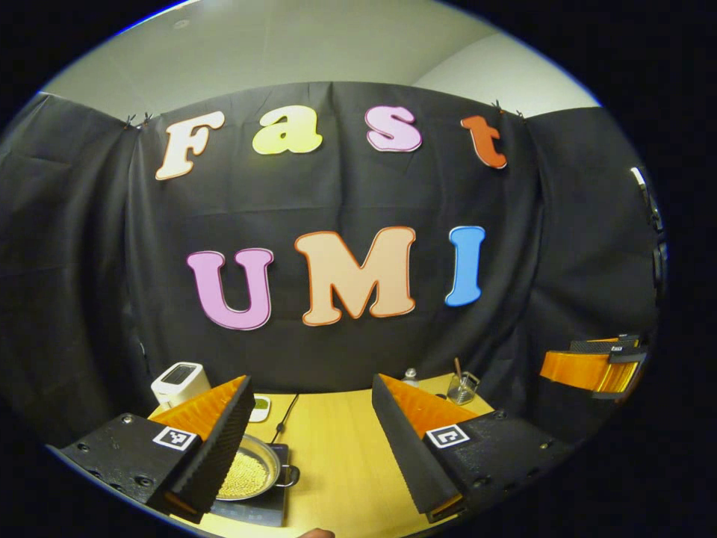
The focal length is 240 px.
the small bottle at (409, 376) depth ... 83 cm.
pixel (327, 205) depth ... 72 cm.
pixel (400, 288) depth ... 79 cm.
pixel (151, 346) depth ... 61 cm.
pixel (403, 175) depth ... 75 cm.
